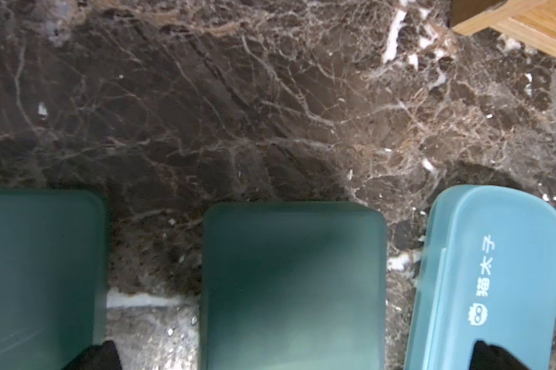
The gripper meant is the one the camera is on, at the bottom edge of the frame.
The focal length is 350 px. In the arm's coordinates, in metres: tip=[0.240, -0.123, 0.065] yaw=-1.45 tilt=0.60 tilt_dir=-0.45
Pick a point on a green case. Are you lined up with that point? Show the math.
Green case: at (294, 260)
Spot straight below the gripper: (275, 322)
Offset right in the picture ≈ 0.006 m
Offset up in the picture ≈ 0.019 m
Picture right, in the arm's axes = (cos(yaw), sin(yaw)) = (cos(-1.45), sin(-1.45)) = (0.121, -0.993)
Picture up, in the arm's axes = (-sin(yaw), cos(yaw)) = (0.993, 0.121)
Move = offset right × picture right + offset up × picture up = 0.006 × (0.121, -0.993) + 0.019 × (0.993, 0.121) = (0.020, -0.004) m
Goal = tip + move = (0.240, -0.123) + (0.020, -0.004) = (0.260, -0.127) m
Distance to move = √(0.020² + (-0.004)²) = 0.02040 m
Lined up (within 0.02 m)? 0.02040 ≥ 0.02, so no
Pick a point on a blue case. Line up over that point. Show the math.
Blue case: at (495, 236)
Spot straight below the gripper: (275, 322)
Offset right in the picture ≈ 0.105 m
Offset up in the picture ≈ 0.020 m
Picture right, in the arm's axes = (cos(yaw), sin(yaw)) = (cos(-1.45), sin(-1.45)) = (0.121, -0.993)
Picture up, in the arm's axes = (-sin(yaw), cos(yaw)) = (0.993, 0.121)
Move = offset right × picture right + offset up × picture up = 0.105 × (0.121, -0.993) + 0.020 × (0.993, 0.121) = (0.033, -0.102) m
Goal = tip + move = (0.240, -0.123) + (0.033, -0.102) = (0.273, -0.225) m
Distance to move = √(0.033² + (-0.102)²) = 0.107 m
Lined up before the move (within 0.02 m)? 0.107 ≥ 0.02, so no
